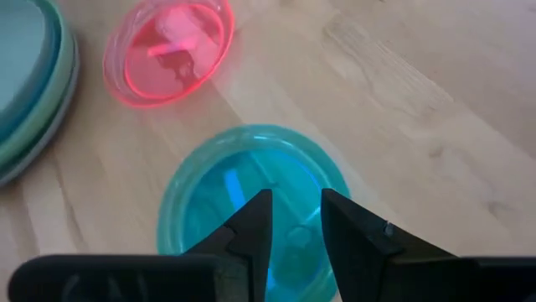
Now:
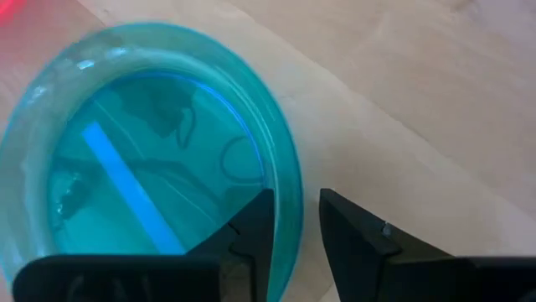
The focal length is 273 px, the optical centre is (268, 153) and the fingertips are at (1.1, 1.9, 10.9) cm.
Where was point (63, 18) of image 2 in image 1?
[217, 114]
